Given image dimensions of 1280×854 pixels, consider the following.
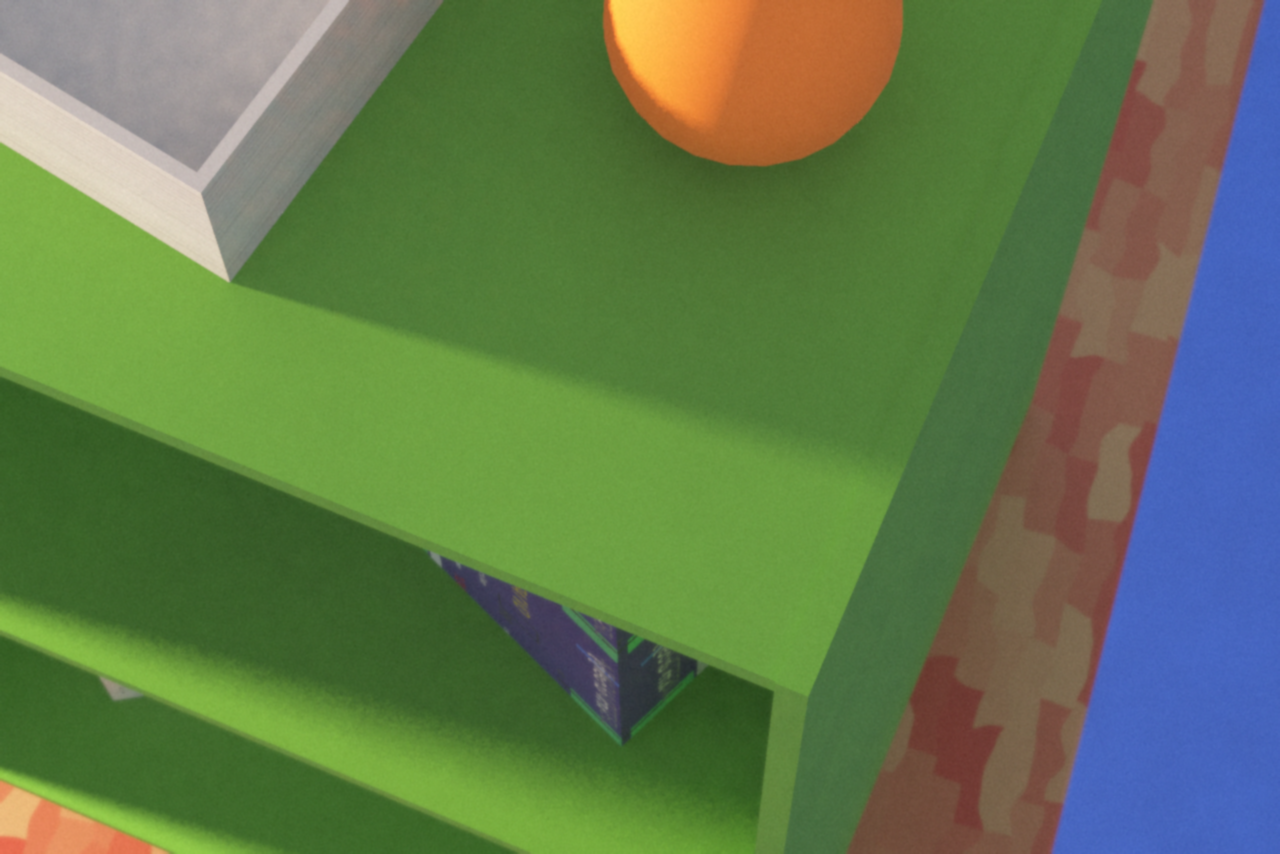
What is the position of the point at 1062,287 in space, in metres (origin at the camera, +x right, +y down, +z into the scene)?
(0.146, -0.048, 1.074)

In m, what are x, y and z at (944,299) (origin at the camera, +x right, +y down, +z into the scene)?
(0.064, -0.027, 0.653)

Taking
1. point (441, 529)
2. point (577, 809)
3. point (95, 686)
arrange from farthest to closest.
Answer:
point (95, 686)
point (577, 809)
point (441, 529)

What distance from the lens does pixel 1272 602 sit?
6.387 ft

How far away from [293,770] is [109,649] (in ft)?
0.862

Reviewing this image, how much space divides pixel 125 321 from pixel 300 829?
520 millimetres

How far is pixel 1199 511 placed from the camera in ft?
6.459

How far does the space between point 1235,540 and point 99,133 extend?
1.432 meters

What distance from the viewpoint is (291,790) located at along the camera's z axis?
1.149 meters

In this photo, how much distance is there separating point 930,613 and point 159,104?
45.3 cm

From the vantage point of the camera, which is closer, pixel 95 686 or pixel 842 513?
pixel 842 513

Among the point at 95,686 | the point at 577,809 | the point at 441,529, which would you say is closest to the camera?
the point at 441,529

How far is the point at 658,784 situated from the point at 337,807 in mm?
292

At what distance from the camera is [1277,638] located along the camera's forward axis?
193.8cm

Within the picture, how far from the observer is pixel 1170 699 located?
6.315 feet

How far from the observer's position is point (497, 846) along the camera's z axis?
114.1cm

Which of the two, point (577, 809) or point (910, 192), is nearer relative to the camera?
point (910, 192)

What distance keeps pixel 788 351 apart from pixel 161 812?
562 mm

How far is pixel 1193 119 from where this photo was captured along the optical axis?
4.111ft

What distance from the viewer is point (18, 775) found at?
115.2 cm

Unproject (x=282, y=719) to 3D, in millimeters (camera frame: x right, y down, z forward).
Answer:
(-102, 84, 890)

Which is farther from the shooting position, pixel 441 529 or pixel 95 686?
pixel 95 686

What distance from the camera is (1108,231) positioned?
4.054 feet
